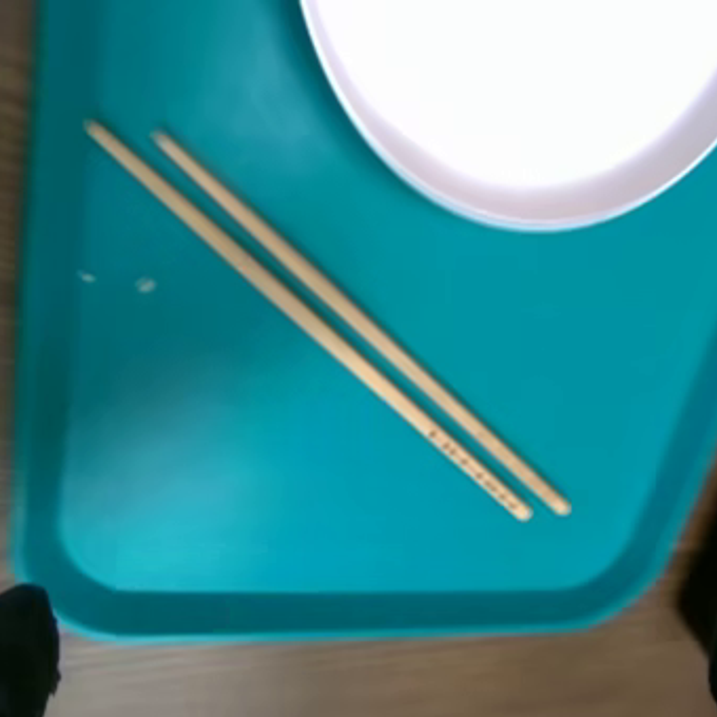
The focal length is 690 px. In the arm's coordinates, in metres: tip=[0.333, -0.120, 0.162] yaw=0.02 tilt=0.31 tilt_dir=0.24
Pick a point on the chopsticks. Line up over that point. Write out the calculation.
Chopsticks: at (315, 323)
Going straight down, the gripper lands at: (242, 300)
Gap right in the picture ≈ 0.027 m
Gap up in the picture ≈ -0.011 m
Picture right, in the arm's axes = (cos(yaw), sin(yaw)) = (cos(0.02), sin(0.02)) = (1.000, 0.020)
Picture up, in the arm's axes = (-sin(yaw), cos(yaw)) = (-0.020, 1.000)
Move = gap right × picture right + gap up × picture up = 0.027 × (1.000, 0.020) + (-0.011) × (-0.020, 1.000) = (0.027, -0.010) m
Goal = tip + move = (0.333, -0.120) + (0.027, -0.010) = (0.360, -0.130) m
Distance to move = √(0.027² + (-0.010)²) = 0.029 m
Already lined up (within 0.02 m)? 0.029 ≥ 0.02, so no
